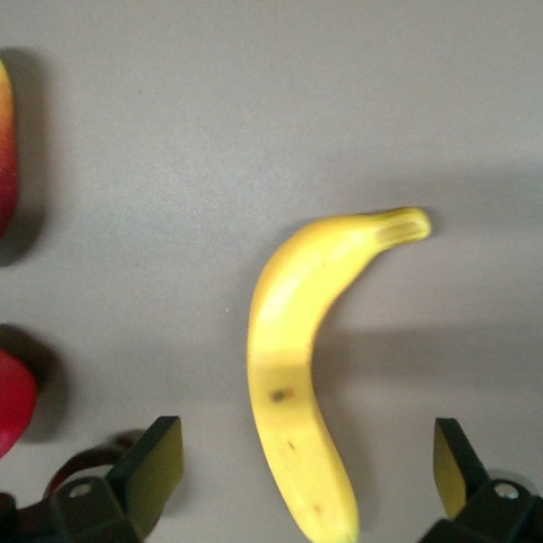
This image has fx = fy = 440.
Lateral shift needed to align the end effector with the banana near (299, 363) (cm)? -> Left: 0.7 cm
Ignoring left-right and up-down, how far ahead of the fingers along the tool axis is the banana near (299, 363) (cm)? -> 5.1 cm
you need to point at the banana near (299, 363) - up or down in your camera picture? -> Up
